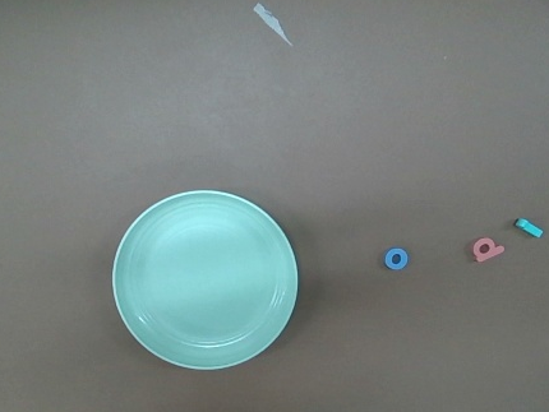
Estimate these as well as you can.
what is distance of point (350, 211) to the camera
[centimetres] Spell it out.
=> fifty-five centimetres
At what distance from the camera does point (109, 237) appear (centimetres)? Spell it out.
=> fifty-three centimetres
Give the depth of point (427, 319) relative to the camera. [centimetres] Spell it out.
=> fifty-seven centimetres
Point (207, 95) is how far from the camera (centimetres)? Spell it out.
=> fifty-three centimetres
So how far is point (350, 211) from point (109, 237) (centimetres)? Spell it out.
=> twenty-seven centimetres
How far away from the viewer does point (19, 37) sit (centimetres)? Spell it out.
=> fifty-one centimetres
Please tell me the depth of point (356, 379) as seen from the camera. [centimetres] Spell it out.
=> fifty-seven centimetres
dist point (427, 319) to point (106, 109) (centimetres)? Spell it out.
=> forty-three centimetres
